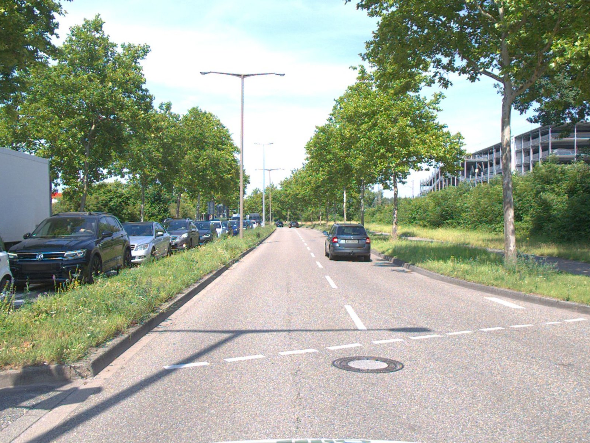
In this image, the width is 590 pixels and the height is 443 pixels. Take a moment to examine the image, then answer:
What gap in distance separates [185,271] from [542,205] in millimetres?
32246

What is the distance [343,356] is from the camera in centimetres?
665

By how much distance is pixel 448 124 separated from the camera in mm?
34405

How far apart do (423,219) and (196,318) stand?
6508 cm

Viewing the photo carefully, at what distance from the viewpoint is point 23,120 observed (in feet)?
97.0

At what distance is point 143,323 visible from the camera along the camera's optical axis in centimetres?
771

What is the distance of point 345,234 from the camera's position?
23.0 metres

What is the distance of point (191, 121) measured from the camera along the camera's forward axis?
63.7 m

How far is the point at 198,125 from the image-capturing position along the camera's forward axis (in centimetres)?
6374

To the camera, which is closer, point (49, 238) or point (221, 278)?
point (49, 238)

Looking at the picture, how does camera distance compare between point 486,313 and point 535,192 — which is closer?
point 486,313

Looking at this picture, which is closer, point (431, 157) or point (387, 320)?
point (387, 320)

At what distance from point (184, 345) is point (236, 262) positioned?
518 inches

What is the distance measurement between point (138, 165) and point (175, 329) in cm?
4028

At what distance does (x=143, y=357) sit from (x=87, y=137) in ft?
110

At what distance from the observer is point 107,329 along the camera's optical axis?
6.55 meters

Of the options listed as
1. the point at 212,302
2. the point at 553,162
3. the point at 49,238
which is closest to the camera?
the point at 212,302

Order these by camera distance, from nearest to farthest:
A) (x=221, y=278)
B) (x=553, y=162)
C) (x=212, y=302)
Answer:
(x=212, y=302) < (x=221, y=278) < (x=553, y=162)

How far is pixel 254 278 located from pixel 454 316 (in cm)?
658

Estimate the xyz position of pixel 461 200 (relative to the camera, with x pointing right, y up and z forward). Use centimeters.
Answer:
(1631, 198, 5855)

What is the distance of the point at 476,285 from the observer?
14.4 meters

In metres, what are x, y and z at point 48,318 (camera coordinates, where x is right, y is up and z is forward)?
(-3.00, -1.13, 7.24)

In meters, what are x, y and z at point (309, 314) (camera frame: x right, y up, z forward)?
(0.22, -1.40, 9.44)
